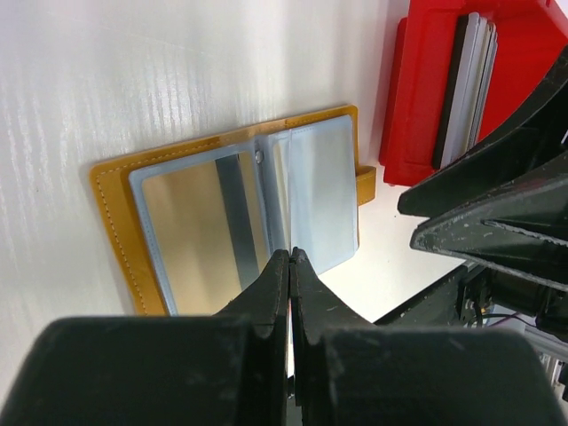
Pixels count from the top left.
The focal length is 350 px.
Operator: depth of the surface at (513, 108)
A) 145 millimetres
B) 313 millimetres
Robot: B
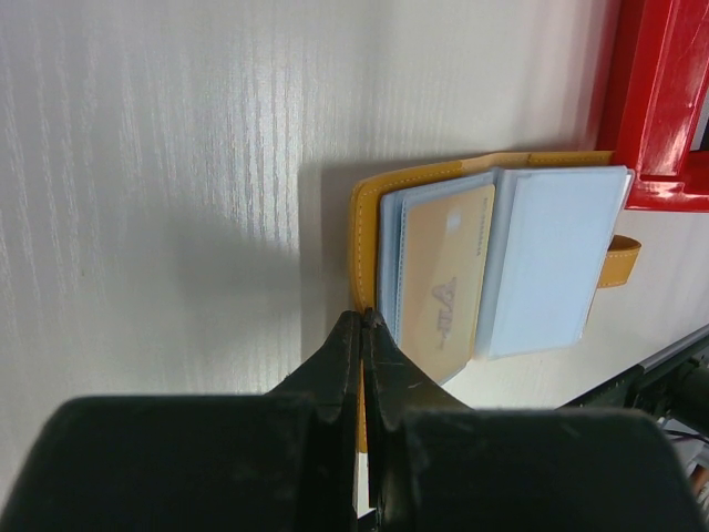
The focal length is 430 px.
Operator: depth of the surface at (271, 284)
A) 143 millimetres
B) 46 millimetres
C) 81 millimetres
D) 251 millimetres
Robot: A
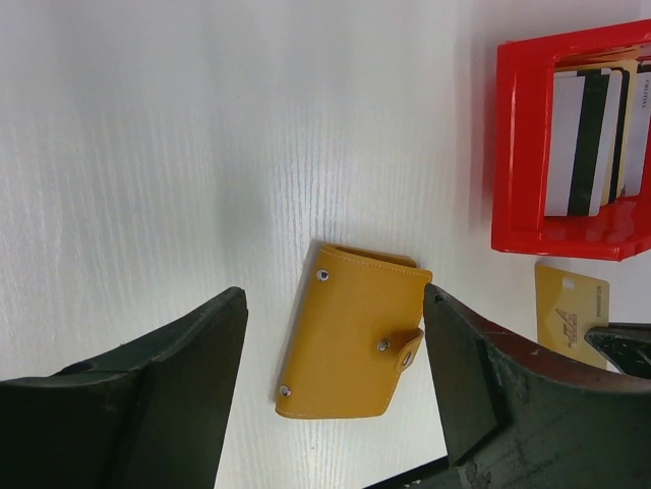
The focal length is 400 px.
Operator: depth of the surface at (212, 358)
A) 52 millimetres
B) 226 millimetres
C) 472 millimetres
D) 108 millimetres
Robot: D
